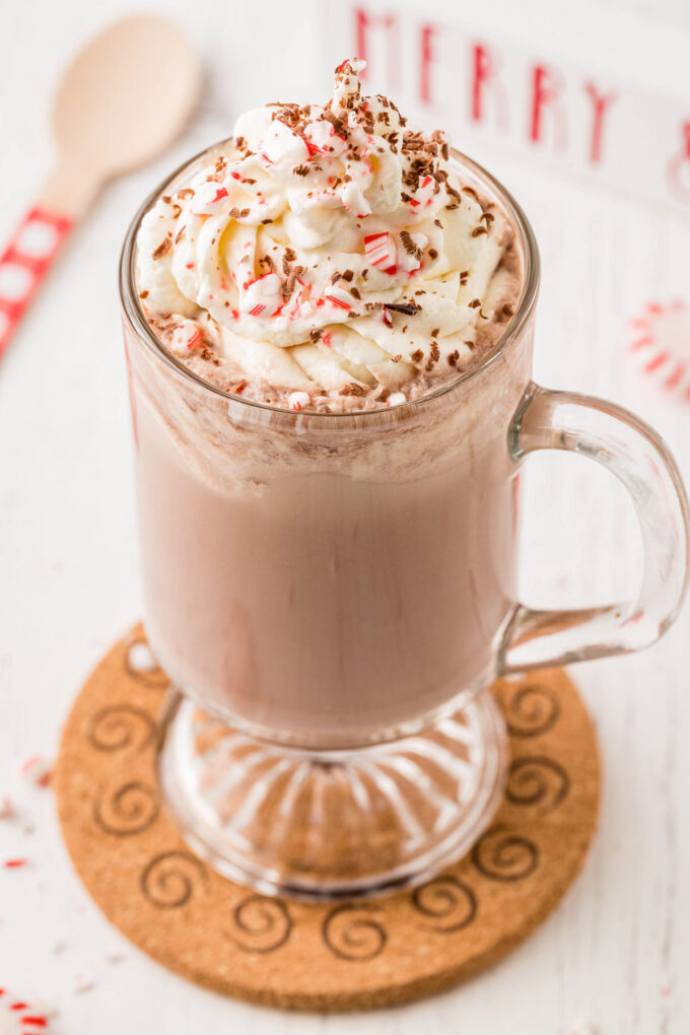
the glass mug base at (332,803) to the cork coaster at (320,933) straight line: 3.6 cm
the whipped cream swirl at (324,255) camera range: 35.4 cm
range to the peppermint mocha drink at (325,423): 34.3 cm
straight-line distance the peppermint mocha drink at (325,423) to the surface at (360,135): 5.1 cm
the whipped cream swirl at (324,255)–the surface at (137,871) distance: 13.9 cm
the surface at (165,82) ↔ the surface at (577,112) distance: 11.5 cm
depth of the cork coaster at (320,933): 41.5 cm
